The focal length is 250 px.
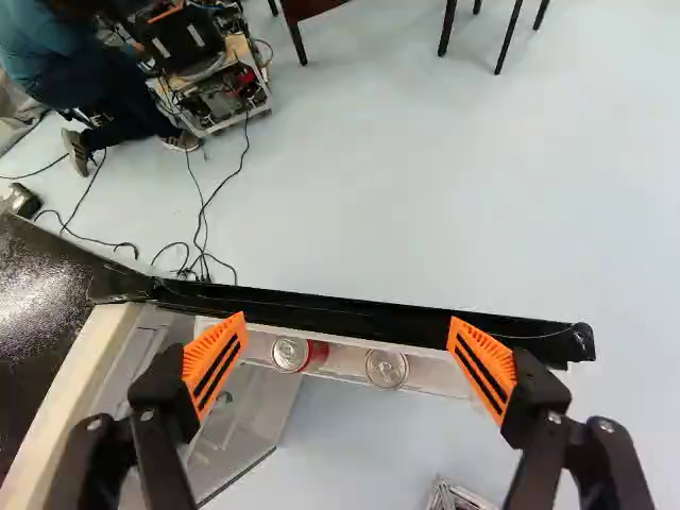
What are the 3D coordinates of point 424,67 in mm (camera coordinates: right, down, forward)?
(446, -1150, 1448)

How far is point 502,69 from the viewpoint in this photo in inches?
53.10

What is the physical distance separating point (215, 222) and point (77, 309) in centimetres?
113.4

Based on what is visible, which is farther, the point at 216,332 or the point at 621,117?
the point at 621,117

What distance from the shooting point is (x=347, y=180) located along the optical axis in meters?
1.29

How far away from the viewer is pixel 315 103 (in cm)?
150.0

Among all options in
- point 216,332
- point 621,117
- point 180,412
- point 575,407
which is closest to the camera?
point 180,412

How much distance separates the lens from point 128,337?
1.025 ft

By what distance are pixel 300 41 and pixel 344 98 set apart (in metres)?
0.45

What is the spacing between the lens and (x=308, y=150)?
139.7cm

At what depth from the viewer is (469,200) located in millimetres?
1140

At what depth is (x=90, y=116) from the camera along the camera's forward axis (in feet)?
5.13

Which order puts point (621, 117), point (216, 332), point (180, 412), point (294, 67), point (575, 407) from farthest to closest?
point (294, 67)
point (621, 117)
point (575, 407)
point (216, 332)
point (180, 412)

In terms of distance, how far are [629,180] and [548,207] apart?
14.56 inches

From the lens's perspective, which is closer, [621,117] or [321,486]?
[321,486]

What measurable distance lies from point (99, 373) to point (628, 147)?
73.74 inches

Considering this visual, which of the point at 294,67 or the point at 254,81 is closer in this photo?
the point at 254,81

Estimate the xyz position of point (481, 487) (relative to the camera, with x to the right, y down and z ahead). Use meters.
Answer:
(0.435, 0.718, 0.799)

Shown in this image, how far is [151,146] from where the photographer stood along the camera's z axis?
1643 millimetres

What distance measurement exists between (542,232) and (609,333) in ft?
1.42

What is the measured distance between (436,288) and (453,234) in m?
0.26

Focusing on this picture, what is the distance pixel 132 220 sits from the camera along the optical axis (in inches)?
57.93

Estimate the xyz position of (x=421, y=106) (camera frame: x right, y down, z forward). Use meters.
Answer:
(0.399, -0.861, 1.359)
